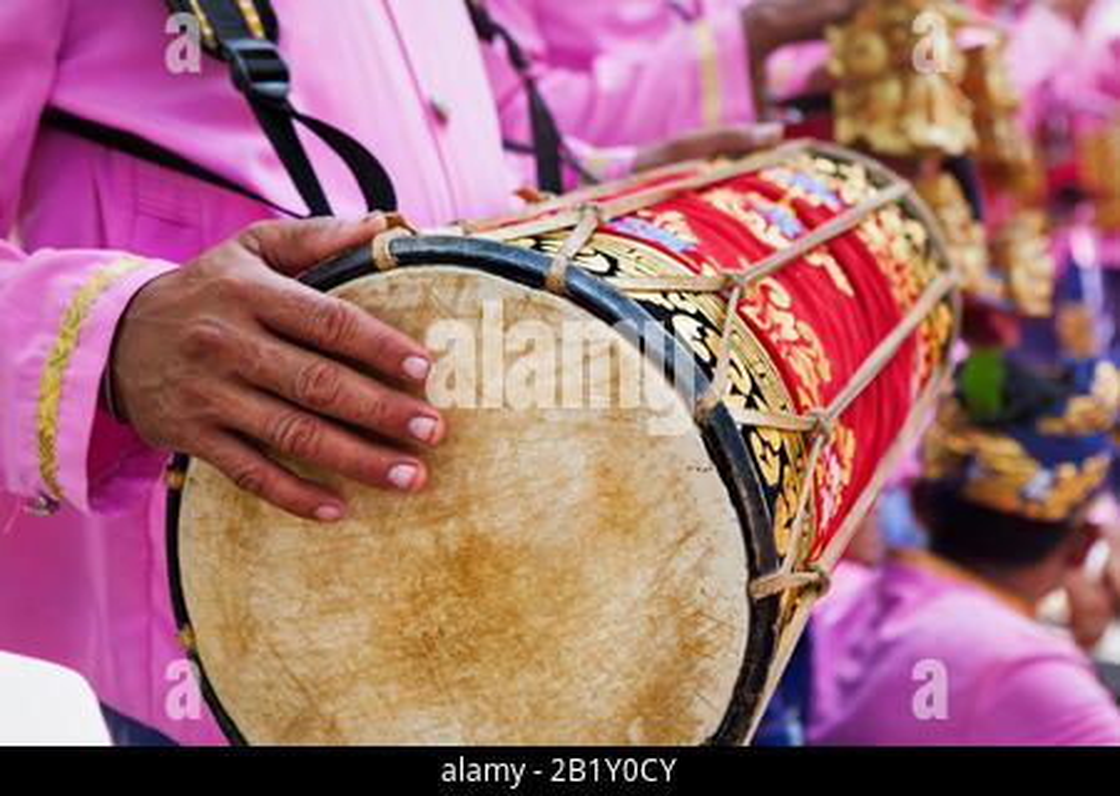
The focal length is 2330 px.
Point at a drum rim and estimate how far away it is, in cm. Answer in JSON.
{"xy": [606, 312], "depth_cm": 112.3}
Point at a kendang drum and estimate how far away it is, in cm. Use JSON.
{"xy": [588, 463], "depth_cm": 115.1}
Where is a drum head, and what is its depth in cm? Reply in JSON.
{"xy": [486, 565], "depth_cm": 117.8}
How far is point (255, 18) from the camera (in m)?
1.290
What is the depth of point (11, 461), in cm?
122.5
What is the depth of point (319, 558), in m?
1.196
